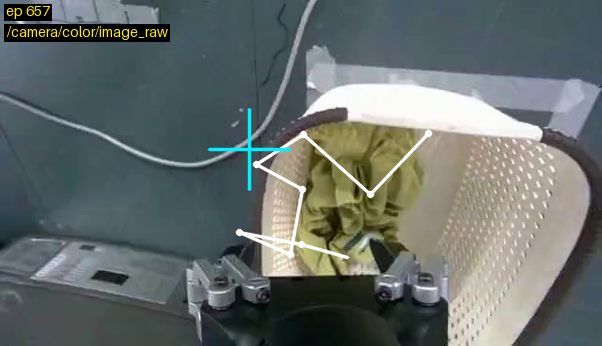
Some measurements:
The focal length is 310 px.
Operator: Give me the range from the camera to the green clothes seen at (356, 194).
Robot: That's 41.9 cm.
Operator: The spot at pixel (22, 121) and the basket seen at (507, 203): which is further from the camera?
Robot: I think the spot at pixel (22, 121).
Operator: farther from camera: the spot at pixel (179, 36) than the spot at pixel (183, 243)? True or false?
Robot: False
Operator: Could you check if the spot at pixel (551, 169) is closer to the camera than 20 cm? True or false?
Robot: False
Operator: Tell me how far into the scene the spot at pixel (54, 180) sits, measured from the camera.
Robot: 64.1 cm.
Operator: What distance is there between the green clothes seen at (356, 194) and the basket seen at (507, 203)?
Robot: 18.4 cm
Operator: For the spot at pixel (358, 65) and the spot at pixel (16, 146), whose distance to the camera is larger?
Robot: The spot at pixel (16, 146) is further away.
